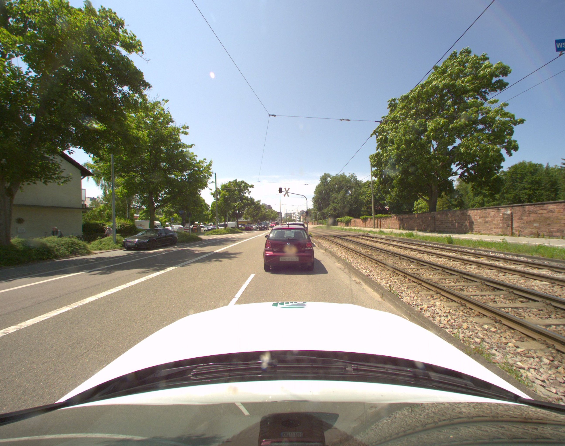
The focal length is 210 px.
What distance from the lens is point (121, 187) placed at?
20201 mm

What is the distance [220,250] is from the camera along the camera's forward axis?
1193 cm

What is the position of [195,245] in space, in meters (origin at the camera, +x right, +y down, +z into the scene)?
(-7.27, 1.87, 16.88)

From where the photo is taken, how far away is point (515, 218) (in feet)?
44.8

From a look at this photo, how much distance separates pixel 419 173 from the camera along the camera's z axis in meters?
18.8

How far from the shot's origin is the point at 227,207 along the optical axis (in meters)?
38.7

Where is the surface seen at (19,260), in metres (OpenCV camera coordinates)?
(-11.72, 1.66, 9.29)

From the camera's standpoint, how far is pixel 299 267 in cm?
652

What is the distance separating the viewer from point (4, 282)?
641 cm

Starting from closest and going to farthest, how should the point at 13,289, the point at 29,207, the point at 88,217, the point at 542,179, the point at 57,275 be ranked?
the point at 13,289 < the point at 57,275 < the point at 29,207 < the point at 88,217 < the point at 542,179

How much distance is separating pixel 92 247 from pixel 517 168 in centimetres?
8812

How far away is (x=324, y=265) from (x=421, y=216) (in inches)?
825

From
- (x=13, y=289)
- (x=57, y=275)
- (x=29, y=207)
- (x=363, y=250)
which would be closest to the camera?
(x=13, y=289)

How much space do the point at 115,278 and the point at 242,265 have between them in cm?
372

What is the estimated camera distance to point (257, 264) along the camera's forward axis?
789cm

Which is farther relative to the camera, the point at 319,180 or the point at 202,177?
the point at 319,180

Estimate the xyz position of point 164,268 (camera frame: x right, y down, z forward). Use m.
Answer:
(-4.29, 1.62, 7.42)

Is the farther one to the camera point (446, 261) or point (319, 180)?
point (319, 180)

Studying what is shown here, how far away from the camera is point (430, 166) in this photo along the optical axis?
18.2m

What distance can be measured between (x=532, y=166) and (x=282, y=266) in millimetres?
80689

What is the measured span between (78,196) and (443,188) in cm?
3624

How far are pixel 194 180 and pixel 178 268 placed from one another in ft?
50.4
